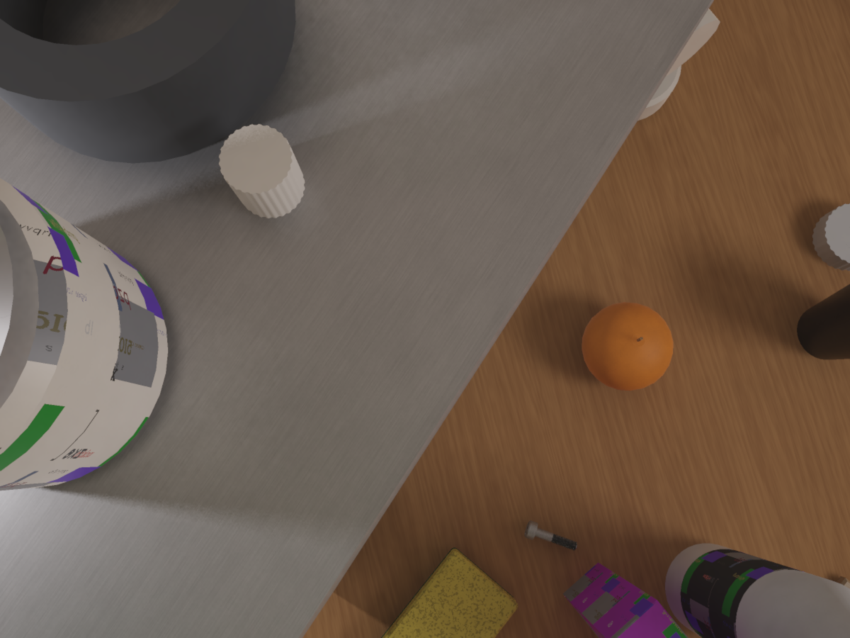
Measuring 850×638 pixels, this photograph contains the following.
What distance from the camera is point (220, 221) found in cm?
26.5

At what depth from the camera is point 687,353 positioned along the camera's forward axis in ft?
2.238

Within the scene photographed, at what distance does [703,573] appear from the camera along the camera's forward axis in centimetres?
58.0

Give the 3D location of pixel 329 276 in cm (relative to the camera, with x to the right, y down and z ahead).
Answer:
(-3.3, -1.5, 26.2)

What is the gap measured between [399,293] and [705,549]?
1.582 feet

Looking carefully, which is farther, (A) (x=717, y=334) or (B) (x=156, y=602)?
(A) (x=717, y=334)

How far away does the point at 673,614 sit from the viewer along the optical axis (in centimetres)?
64.3

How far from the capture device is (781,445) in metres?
0.667

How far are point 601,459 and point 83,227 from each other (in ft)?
1.678

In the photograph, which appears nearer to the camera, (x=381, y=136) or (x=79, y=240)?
(x=79, y=240)

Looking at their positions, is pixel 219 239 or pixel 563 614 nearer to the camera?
pixel 219 239

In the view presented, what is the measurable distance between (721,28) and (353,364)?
0.651 meters

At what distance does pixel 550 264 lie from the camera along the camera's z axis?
69.7 cm

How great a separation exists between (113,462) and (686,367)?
548 millimetres

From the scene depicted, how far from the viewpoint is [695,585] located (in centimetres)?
58.1

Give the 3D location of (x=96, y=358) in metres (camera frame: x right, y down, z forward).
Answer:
(-0.087, 0.010, 0.198)

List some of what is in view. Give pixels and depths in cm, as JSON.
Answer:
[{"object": "bolt", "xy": [547, 536], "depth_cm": 64.3}]

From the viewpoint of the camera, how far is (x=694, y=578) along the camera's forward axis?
589mm
